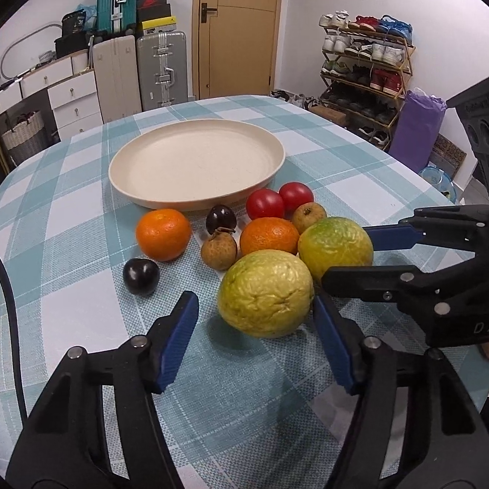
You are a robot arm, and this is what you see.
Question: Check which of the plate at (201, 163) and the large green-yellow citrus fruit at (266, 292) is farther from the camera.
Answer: The plate

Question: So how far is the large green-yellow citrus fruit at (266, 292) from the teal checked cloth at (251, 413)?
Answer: 0.071 metres

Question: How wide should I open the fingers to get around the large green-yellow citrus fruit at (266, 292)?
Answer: 0.046 metres

